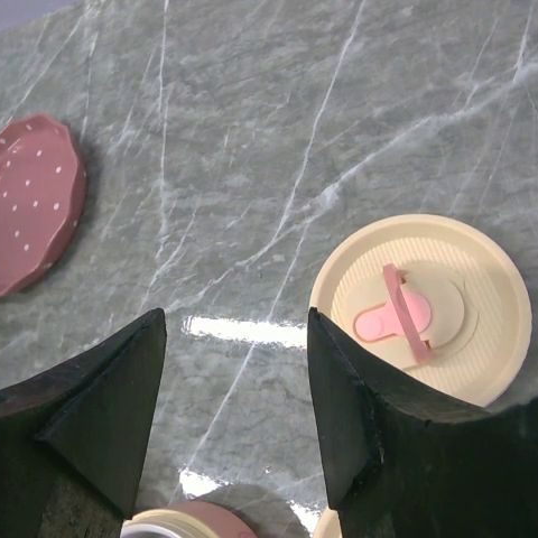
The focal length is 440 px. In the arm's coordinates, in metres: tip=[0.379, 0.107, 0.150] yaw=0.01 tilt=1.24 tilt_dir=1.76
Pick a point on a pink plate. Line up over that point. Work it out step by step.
Pink plate: pixel (22, 191)
Spot straight below the gripper: (352, 362)
Error right in the picture: about -0.327 m
Error up in the picture: about 0.188 m
Picture right, in the arm's axes = (cos(yaw), sin(yaw)) = (cos(0.01), sin(0.01)) = (1.000, 0.010)
Picture up, in the arm's axes = (-sin(yaw), cos(yaw)) = (-0.010, 1.000)
Move = error right * picture right + error up * picture up = -0.327 * (1.000, 0.010) + 0.188 * (-0.010, 1.000) = (-0.329, 0.185) m
New position = tip + move = (0.379, 0.107) + (-0.329, 0.185) = (0.050, 0.292) m
Distance to move = sqrt((-0.329)^2 + 0.185^2) = 0.377 m
Lined up to begin with (within 0.02 m)? 0.377 >= 0.02, so no
